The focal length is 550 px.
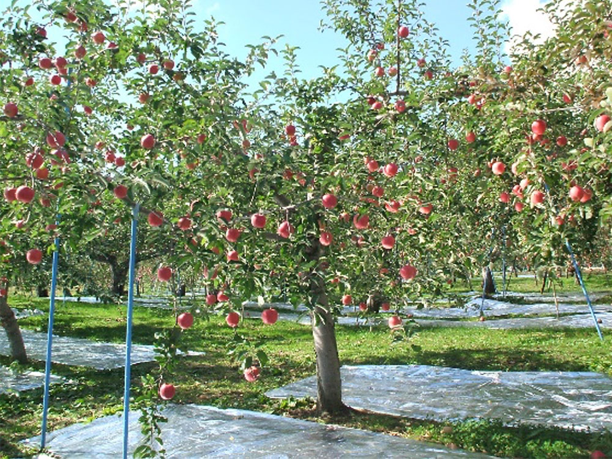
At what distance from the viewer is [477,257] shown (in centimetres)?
414

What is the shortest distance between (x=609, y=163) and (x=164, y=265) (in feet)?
8.39

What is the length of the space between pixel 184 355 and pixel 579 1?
23.5 feet

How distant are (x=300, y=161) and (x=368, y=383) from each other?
3.48m

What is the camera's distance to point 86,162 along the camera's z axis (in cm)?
291

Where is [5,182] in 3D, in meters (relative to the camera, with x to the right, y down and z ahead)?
(-1.93, -0.30, 3.52)

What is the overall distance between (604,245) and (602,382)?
6221 mm

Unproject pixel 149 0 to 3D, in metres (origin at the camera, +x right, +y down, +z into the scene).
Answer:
(-1.02, -1.49, 3.58)

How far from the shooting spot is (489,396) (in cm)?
536

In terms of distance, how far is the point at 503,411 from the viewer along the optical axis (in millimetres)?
4875

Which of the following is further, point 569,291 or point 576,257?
point 569,291

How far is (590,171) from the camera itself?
353 cm

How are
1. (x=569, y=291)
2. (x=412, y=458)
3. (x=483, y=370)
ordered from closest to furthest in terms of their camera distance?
(x=412, y=458) < (x=483, y=370) < (x=569, y=291)

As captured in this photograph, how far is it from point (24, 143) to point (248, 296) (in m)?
1.70

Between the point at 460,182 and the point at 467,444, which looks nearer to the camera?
the point at 467,444

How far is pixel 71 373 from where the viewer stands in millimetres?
7363

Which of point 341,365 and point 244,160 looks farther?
point 341,365

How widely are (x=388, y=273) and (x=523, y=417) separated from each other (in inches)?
78.5

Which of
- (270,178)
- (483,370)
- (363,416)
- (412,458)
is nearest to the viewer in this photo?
(270,178)

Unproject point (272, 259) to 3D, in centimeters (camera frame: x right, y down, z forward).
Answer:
(-24, 21, 396)

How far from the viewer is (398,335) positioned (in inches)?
123

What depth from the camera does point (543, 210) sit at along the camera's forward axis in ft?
12.7

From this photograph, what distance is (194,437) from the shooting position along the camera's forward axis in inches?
170
